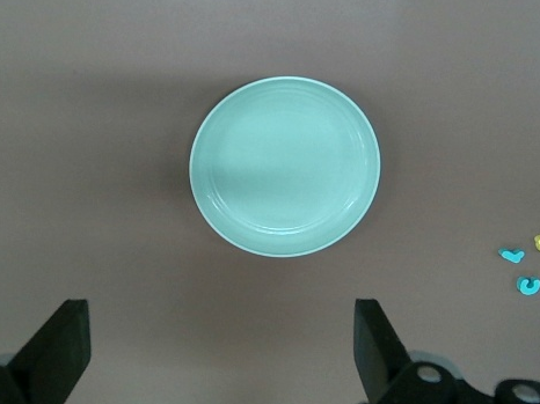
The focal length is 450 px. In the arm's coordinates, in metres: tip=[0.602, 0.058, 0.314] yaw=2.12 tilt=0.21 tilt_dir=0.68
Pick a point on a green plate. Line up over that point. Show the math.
Green plate: pixel (285, 162)
Where the gripper would land: (232, 112)
Error right in the picture ~ 0.055 m
Error up in the picture ~ -0.057 m
Picture right, in the arm's axes = (cos(yaw), sin(yaw)) = (cos(2.12), sin(2.12)) = (-0.522, 0.853)
Picture up, in the arm's axes = (-sin(yaw), cos(yaw)) = (-0.853, -0.522)
Move = error right * picture right + error up * picture up = 0.055 * (-0.522, 0.853) + (-0.057) * (-0.853, -0.522) = (0.020, 0.077) m
New position = tip + move = (0.602, 0.058) + (0.020, 0.077) = (0.622, 0.135) m
Distance to move = sqrt(0.020**2 + 0.077**2) = 0.080 m
Lined up to begin with (within 0.02 m)? 0.080 >= 0.02, so no
